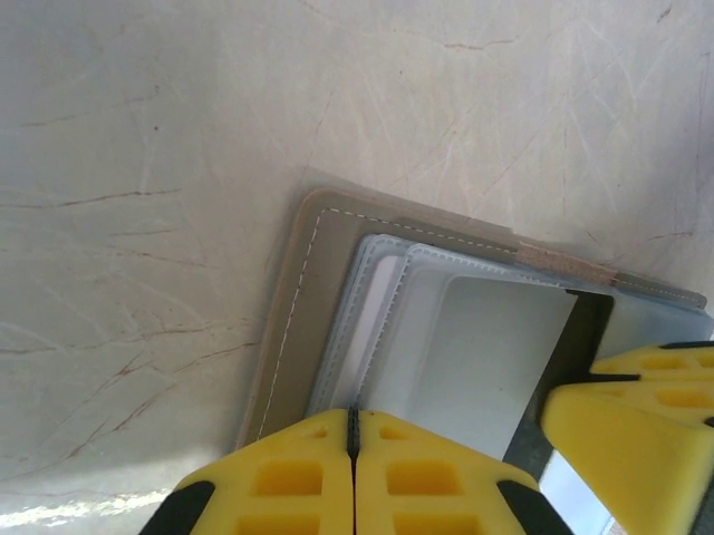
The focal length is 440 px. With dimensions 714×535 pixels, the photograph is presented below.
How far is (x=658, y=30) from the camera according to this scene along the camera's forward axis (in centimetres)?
10.5

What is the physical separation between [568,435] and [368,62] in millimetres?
103

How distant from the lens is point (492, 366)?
0.110 metres

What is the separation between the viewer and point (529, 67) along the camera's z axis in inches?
3.66

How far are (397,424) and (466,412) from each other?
0.038 m

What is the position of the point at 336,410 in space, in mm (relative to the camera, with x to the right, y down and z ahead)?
(-3, 28, 87)

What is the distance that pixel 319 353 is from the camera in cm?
9.2

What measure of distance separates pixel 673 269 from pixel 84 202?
0.571 feet

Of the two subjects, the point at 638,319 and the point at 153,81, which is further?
the point at 638,319

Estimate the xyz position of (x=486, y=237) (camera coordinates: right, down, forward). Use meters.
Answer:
(0.033, -0.007, 0.105)

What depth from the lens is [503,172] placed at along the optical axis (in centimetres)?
10.0

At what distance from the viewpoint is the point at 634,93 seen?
110mm

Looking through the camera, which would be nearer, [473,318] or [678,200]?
[473,318]

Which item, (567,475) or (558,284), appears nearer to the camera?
(558,284)

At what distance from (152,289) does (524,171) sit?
0.085 meters

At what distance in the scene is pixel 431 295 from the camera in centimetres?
9.5

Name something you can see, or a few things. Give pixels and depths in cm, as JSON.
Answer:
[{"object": "card holder", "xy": [286, 336], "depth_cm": 8.9}, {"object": "counter", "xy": [167, 168], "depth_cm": 7.0}]

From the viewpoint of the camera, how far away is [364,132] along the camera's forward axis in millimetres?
82
